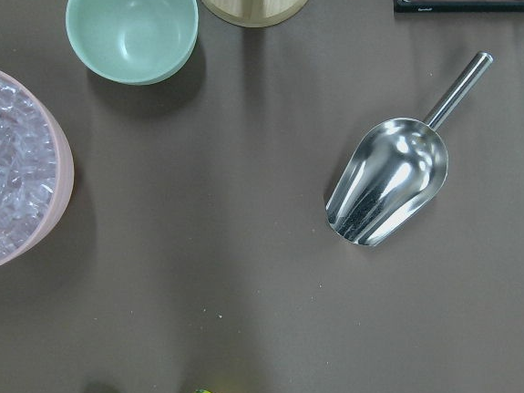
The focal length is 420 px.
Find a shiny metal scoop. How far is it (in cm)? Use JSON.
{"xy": [388, 186], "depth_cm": 45.7}
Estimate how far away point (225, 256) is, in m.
0.478
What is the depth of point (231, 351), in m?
0.476
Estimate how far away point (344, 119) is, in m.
0.482
